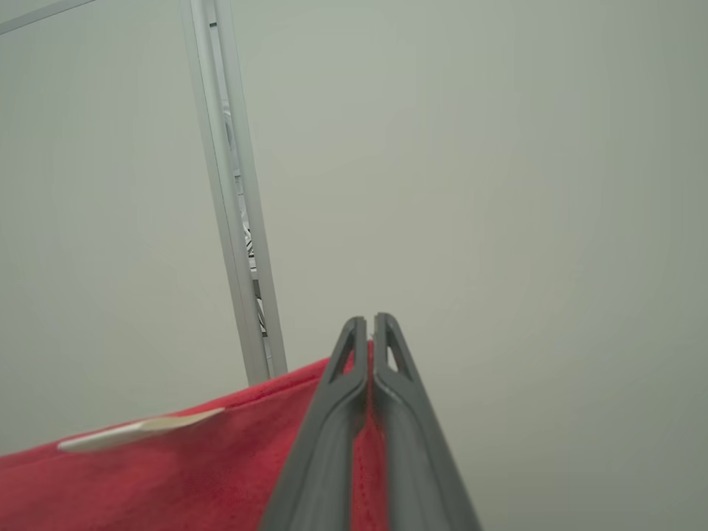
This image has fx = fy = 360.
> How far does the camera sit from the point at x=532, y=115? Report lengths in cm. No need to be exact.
45
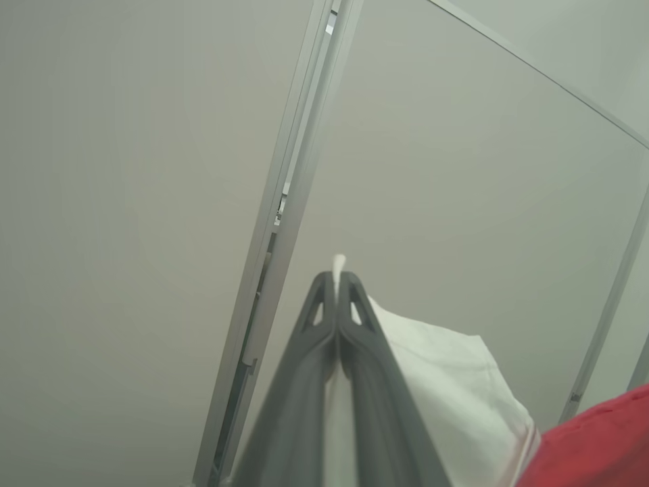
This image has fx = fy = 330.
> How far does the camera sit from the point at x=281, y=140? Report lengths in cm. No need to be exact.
51
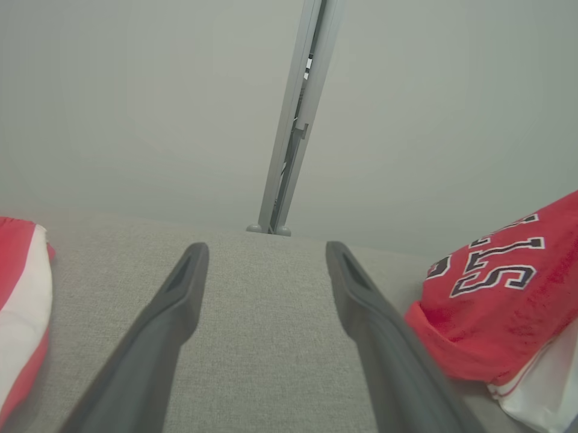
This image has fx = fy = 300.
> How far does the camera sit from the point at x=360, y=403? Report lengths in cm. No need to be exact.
21
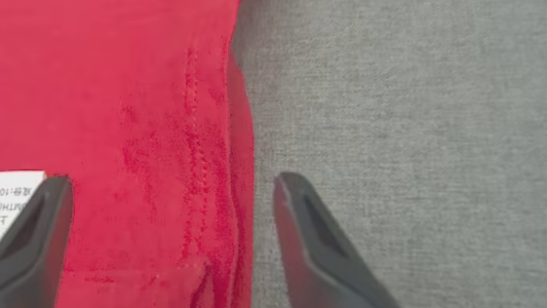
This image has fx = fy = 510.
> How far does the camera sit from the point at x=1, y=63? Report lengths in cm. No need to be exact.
17
